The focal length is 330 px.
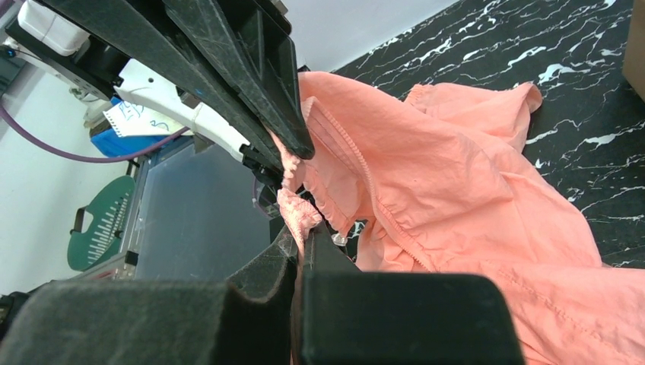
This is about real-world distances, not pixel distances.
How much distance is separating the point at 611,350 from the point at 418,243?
180 mm

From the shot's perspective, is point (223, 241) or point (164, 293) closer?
point (164, 293)

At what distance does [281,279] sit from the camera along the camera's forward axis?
3.07 inches

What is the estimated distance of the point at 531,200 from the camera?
34.9 centimetres

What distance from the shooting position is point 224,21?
0.126 metres

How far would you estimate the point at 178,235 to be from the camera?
716mm

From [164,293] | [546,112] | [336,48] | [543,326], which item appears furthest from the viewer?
[336,48]

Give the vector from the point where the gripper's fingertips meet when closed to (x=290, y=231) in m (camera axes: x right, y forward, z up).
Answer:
(-0.004, -0.026, 0.001)

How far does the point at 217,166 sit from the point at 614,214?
0.698 meters

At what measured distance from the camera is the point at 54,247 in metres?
1.851

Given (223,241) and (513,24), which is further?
(223,241)

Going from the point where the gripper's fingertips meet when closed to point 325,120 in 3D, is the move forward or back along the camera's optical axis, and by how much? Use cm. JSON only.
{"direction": "forward", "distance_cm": 6.4}

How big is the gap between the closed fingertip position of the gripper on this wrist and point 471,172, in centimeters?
22.6

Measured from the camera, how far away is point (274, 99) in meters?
0.137

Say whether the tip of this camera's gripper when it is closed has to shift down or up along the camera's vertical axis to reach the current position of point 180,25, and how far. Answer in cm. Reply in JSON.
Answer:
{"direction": "up", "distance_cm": 8.0}

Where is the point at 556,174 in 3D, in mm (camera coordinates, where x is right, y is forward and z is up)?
(280, 392, 14)

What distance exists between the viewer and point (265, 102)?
132 mm

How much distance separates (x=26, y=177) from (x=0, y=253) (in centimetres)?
45.5

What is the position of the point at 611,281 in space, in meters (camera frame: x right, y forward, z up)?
(0.229, 0.258, -0.076)

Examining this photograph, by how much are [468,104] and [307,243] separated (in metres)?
0.446

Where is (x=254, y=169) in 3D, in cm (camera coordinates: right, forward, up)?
(-10.0, 48.1, 2.5)

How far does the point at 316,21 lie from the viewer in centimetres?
68.2

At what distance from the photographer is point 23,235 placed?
5.799ft

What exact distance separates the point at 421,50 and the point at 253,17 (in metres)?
0.521

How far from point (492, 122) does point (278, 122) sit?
38.8cm

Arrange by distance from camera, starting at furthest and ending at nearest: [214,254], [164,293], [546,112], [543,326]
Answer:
[214,254]
[546,112]
[543,326]
[164,293]

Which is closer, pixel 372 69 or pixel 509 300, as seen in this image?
pixel 509 300
